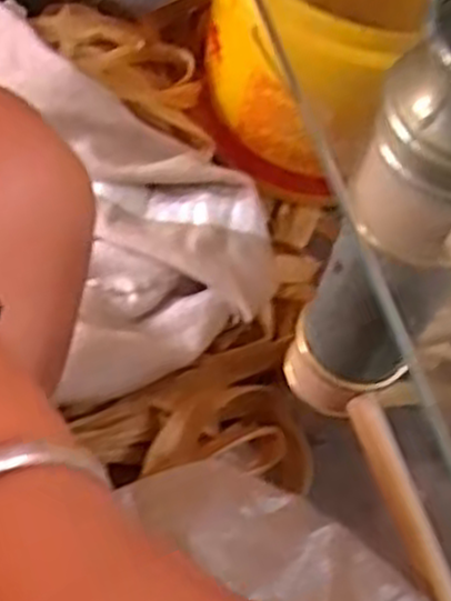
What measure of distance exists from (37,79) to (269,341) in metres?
0.28

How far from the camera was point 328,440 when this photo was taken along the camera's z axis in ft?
2.42

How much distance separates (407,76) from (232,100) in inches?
15.31

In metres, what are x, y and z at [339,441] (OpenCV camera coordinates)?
(0.095, 0.117, 0.736)

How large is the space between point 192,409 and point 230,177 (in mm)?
186

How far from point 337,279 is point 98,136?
23.7 cm

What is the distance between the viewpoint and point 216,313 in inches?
26.38

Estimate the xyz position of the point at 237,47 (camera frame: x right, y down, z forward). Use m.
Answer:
(0.010, -0.215, 0.709)

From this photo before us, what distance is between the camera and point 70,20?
73.3cm

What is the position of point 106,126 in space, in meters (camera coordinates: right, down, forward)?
(-0.093, -0.136, 0.650)

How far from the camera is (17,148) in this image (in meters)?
0.34

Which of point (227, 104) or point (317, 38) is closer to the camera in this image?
point (317, 38)

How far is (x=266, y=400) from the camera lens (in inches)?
27.11

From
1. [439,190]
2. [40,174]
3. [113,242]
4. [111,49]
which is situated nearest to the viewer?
[40,174]

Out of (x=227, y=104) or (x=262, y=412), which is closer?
(x=262, y=412)

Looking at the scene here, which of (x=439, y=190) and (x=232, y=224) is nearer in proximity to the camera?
(x=439, y=190)

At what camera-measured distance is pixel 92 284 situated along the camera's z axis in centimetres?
63.6

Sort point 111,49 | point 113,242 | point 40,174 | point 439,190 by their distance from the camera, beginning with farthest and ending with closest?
point 111,49 > point 113,242 > point 439,190 > point 40,174

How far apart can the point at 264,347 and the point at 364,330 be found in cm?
16.8

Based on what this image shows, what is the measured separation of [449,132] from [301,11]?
0.30 metres

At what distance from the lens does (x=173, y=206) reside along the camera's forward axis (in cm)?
67.6

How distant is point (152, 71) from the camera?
30.41 inches

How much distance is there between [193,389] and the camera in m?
0.68
